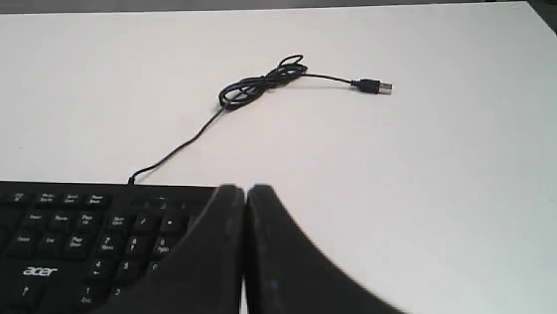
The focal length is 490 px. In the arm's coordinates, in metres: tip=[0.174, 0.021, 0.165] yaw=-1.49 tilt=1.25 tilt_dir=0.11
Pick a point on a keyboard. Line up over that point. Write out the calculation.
Keyboard: pixel (22, 257)
Spot straight below the gripper: below the image
Gap right in the image ≈ -0.160 m
Gap up in the image ≈ 0.126 m
Image right, in the arm's axes = (cos(yaw), sin(yaw)) = (cos(-1.49), sin(-1.49)) = (0.081, -0.997)
Image up, in the arm's axes = (-sin(yaw), cos(yaw)) = (0.997, 0.081)
Move = gap right × image right + gap up × image up = -0.160 × (0.081, -0.997) + 0.126 × (0.997, 0.081) = (0.113, 0.170) m
New position = tip + move = (0.174, 0.021) + (0.113, 0.170) = (0.287, 0.191) m
Length of the move = √(0.113² + 0.170²) = 0.204 m
Lined up already (within 0.02 m)? 0.204 ≥ 0.02, so no
